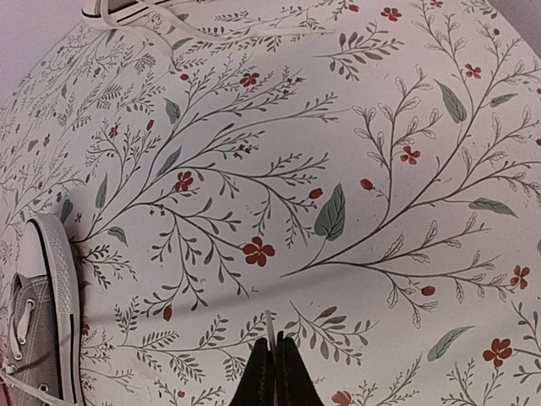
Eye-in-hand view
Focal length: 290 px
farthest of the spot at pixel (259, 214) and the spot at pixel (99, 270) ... The spot at pixel (99, 270).
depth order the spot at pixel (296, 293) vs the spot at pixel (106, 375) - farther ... The spot at pixel (106, 375).
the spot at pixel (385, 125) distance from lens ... 16.6 cm.
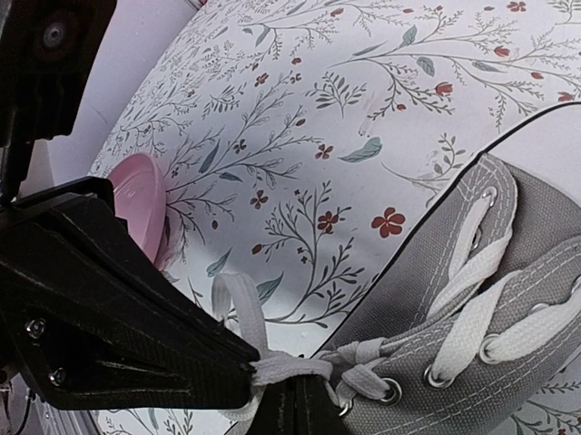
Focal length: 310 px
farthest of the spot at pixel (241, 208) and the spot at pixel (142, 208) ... The spot at pixel (142, 208).
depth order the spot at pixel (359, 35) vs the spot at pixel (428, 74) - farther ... The spot at pixel (359, 35).
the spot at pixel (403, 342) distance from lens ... 8.0 cm.
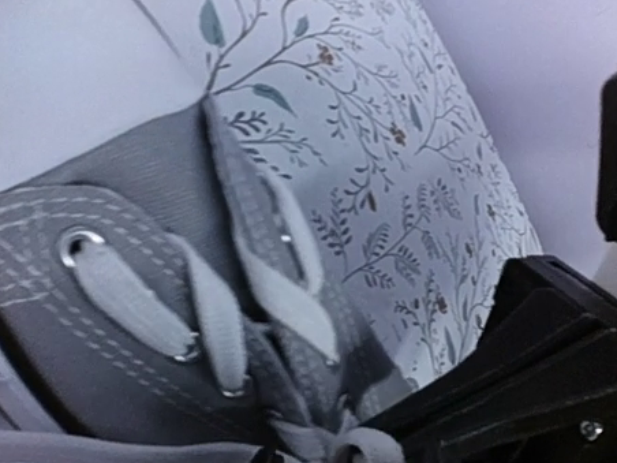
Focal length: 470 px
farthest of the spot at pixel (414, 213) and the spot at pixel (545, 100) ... The spot at pixel (545, 100).
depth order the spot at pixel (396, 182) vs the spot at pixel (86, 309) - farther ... The spot at pixel (396, 182).
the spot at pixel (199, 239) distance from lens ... 9.2 cm.
